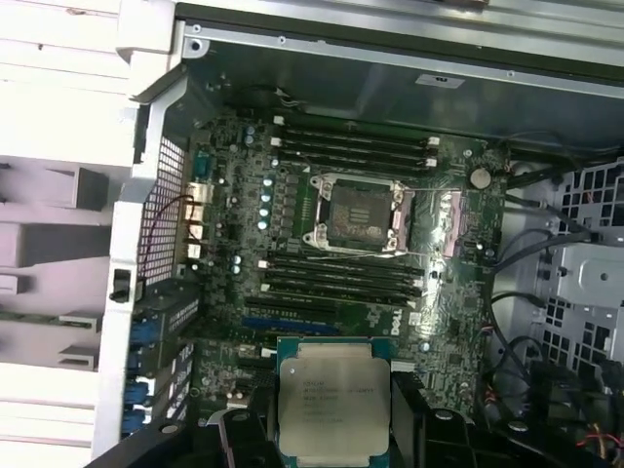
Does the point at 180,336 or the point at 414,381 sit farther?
the point at 180,336

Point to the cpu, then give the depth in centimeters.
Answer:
(334, 400), 14.4 centimeters

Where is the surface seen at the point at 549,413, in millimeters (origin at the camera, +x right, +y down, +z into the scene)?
(195, 144, 314)

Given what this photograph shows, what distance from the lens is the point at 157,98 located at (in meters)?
0.238

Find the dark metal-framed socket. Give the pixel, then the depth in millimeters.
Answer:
[355,210], 378 millimeters

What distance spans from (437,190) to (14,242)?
1.144 feet

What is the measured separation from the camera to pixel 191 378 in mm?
380

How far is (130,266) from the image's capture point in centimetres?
22.6

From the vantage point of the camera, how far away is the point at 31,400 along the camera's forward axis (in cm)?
39.3

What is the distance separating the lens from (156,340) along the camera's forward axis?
26.7cm

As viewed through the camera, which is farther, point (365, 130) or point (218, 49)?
point (365, 130)

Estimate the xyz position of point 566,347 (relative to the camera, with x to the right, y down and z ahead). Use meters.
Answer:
(0.242, 0.103, 0.361)

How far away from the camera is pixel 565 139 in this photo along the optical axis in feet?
1.178

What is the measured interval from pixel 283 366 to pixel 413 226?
0.271 metres

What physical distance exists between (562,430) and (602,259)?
144 millimetres

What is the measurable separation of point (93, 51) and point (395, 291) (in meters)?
0.387

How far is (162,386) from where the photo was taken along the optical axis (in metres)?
0.288

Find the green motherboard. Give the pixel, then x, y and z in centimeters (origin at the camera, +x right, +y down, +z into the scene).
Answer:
(292, 292), at (-1.9, 5.2, 37.9)

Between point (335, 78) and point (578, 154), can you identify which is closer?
point (335, 78)

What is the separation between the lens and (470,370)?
0.388 m
